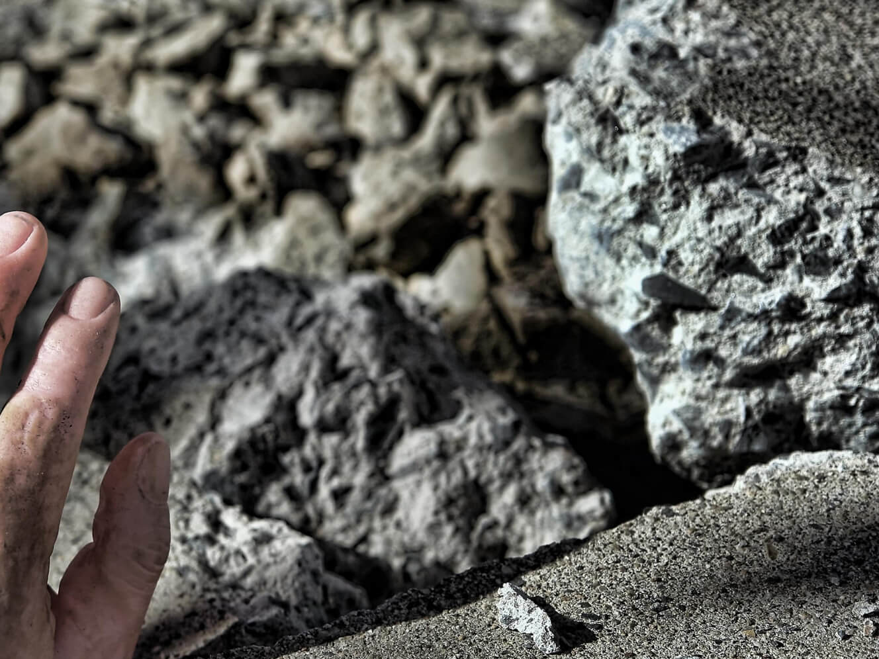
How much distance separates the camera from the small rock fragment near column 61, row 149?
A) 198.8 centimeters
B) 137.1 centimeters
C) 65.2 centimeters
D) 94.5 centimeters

D) 94.5 centimeters

